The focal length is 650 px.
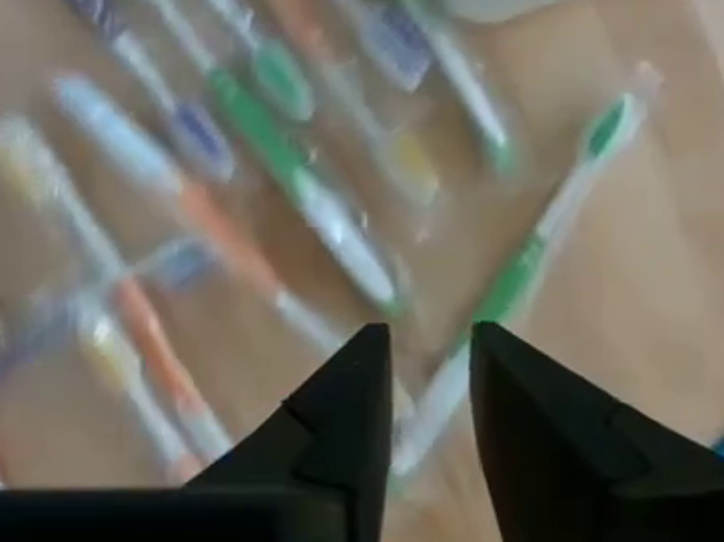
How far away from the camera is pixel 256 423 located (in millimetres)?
256

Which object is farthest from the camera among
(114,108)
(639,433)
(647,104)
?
(647,104)

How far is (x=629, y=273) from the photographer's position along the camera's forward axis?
0.878 ft

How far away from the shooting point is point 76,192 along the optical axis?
0.795ft

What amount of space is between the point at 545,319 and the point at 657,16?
0.440 ft

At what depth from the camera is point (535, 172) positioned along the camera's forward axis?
0.260m

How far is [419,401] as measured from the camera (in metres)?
0.262

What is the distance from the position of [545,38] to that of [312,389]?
22.2 cm

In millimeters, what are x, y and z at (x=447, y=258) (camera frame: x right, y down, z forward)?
(34, -5, 258)

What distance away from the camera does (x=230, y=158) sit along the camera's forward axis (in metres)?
0.246

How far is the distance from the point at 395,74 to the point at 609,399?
192 mm

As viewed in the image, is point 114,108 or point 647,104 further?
point 647,104

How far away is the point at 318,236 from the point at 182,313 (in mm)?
59

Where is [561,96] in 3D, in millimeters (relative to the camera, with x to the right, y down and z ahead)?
(81, -71, 259)

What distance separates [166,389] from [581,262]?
17.2cm

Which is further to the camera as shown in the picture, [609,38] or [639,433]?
[609,38]

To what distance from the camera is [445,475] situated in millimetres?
266

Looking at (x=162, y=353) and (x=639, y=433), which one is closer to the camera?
(x=639, y=433)

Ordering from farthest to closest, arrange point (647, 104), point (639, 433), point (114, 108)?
point (647, 104), point (114, 108), point (639, 433)

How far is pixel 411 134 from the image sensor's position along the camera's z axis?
0.821 ft

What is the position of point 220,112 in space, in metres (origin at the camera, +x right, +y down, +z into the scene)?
(-0.053, -0.060, 0.244)

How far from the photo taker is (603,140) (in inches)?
10.32

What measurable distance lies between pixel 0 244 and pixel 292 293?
10.9 cm
